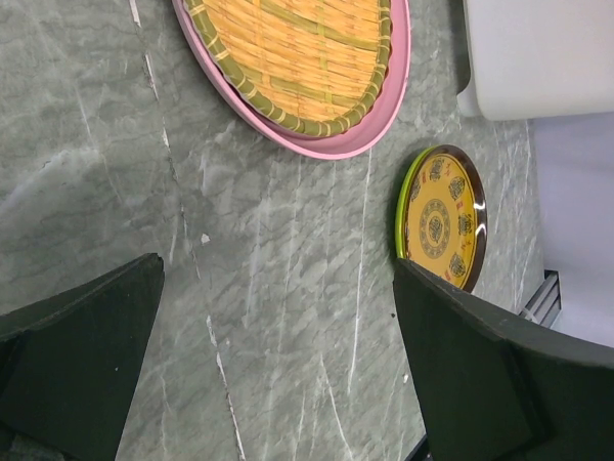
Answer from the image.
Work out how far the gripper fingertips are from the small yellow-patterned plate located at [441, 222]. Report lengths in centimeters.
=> 27.4 centimeters.
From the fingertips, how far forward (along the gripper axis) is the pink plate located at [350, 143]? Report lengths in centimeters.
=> 12.3 centimeters.
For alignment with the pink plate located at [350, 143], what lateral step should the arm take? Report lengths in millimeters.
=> 42 millimeters to the right.
